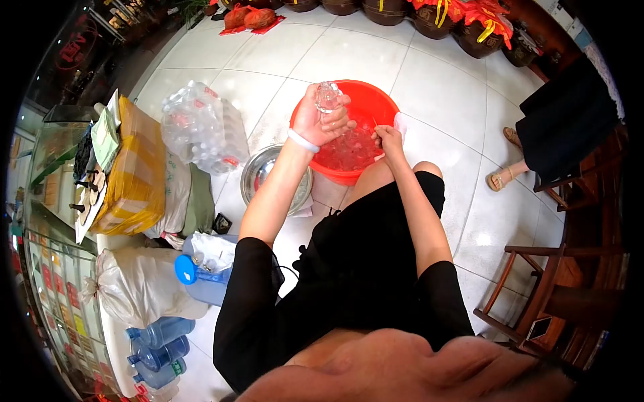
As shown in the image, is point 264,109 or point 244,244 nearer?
point 244,244

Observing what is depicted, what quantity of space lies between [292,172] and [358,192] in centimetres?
23.0

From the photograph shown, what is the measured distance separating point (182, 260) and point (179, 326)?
51.6 centimetres

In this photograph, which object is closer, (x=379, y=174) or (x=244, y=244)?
(x=244, y=244)

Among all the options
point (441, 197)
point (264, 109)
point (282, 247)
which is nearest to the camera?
point (441, 197)

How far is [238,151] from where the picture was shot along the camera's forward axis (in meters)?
0.918

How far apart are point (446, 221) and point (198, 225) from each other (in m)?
1.110

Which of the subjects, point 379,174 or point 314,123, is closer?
point 314,123

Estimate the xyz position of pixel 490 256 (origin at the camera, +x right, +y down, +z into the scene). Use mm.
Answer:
(835, 273, 725)

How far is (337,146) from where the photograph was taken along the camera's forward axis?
81.0 cm

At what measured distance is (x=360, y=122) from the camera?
0.784m

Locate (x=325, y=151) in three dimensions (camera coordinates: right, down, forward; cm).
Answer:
(1.8, -20.1, 82.7)

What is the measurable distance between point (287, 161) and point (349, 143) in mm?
512

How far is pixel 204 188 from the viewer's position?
0.896 meters

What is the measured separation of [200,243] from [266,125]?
2.246 feet

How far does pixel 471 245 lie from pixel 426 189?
0.590m

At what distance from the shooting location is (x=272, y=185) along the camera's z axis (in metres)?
0.346

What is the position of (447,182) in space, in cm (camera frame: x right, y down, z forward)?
(58.0, -8.3, 81.1)

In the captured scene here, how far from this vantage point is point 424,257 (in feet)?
1.108

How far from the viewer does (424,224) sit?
0.363 m

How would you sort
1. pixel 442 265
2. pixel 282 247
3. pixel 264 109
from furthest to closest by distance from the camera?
1. pixel 264 109
2. pixel 282 247
3. pixel 442 265

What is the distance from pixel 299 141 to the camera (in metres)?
0.321

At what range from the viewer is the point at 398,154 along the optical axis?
42.3 cm
